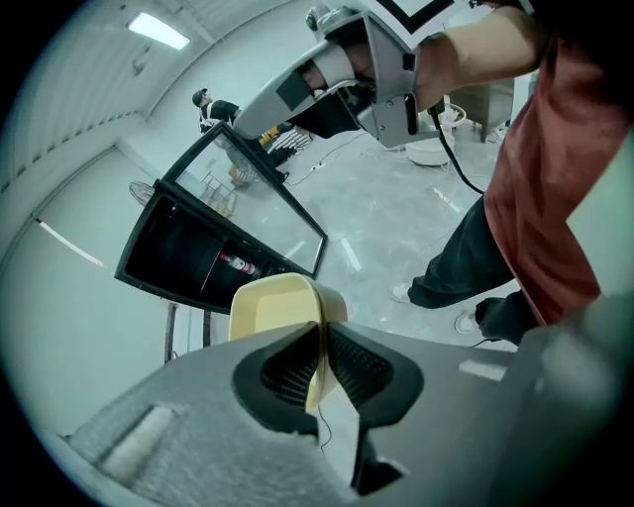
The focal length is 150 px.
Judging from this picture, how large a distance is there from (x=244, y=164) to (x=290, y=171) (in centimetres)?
177.9

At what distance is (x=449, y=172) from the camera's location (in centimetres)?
90.4

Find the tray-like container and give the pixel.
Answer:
(272, 310)

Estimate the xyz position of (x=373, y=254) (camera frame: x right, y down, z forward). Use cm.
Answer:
(37.2, 2.6, 96.8)

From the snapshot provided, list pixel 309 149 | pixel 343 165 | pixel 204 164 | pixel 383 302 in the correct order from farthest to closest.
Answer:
pixel 309 149 → pixel 343 165 → pixel 383 302 → pixel 204 164

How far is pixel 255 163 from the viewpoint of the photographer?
0.625 m

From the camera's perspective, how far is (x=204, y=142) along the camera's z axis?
423mm

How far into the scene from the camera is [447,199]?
2.788 feet

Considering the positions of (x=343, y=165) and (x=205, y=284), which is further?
(x=343, y=165)

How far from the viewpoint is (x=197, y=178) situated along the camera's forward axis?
44.4 cm

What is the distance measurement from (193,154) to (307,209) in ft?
3.854

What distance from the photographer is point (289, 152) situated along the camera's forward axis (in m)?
2.440

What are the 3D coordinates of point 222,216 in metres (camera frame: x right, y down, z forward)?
(-0.398, -0.144, 0.549)

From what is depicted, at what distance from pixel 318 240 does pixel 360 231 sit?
32.7cm

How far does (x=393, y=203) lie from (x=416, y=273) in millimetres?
576

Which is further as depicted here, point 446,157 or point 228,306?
point 446,157

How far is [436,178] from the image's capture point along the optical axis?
0.950m

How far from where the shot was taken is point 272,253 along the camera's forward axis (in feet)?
2.557
